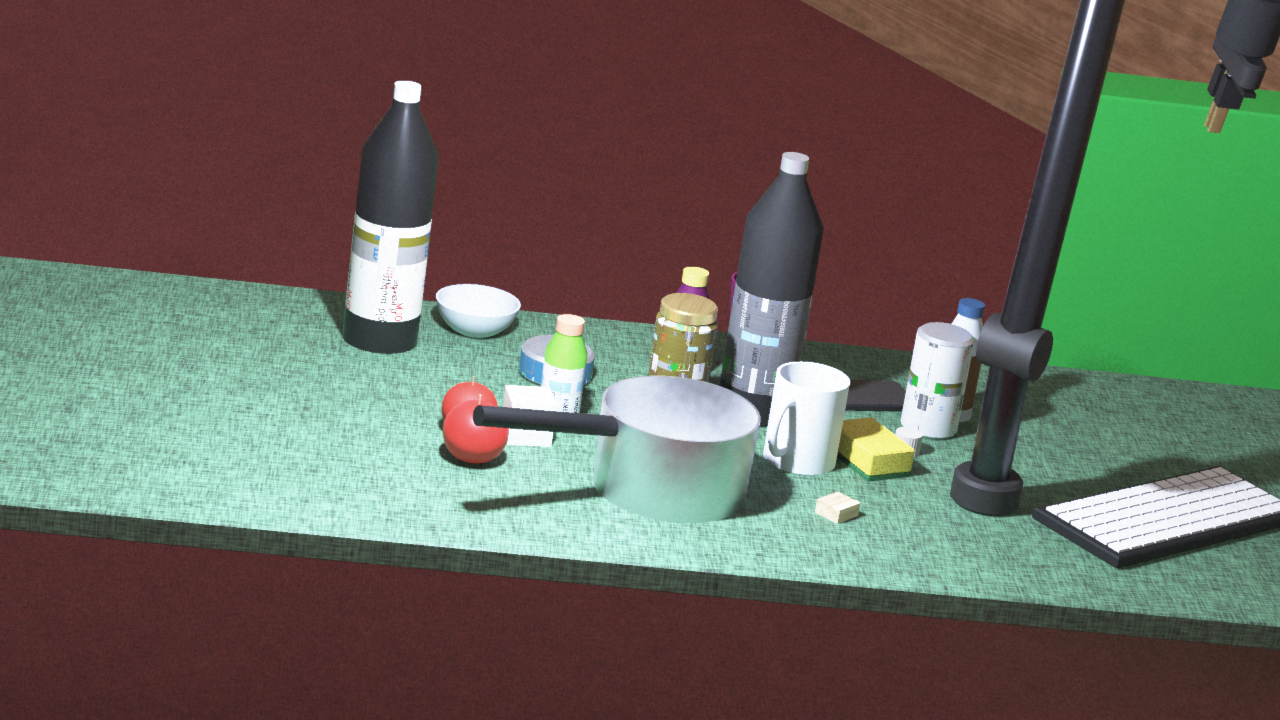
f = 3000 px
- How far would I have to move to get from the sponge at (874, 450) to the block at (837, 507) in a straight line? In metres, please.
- approx. 0.13 metres
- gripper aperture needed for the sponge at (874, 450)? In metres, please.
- approx. 0.09 metres
